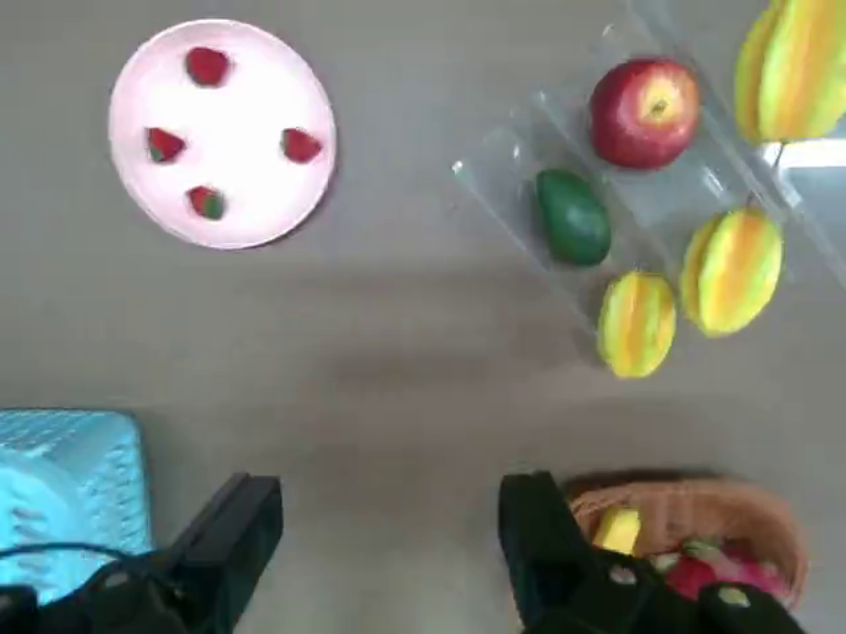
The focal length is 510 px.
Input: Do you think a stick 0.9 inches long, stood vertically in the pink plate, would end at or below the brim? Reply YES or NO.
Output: NO.
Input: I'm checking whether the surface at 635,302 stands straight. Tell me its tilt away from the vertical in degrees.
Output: ~61 degrees.
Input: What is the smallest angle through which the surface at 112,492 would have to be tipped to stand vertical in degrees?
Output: ~9 degrees.
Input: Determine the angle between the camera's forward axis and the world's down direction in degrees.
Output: ~14 degrees.
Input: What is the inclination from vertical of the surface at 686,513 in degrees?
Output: ~88 degrees.
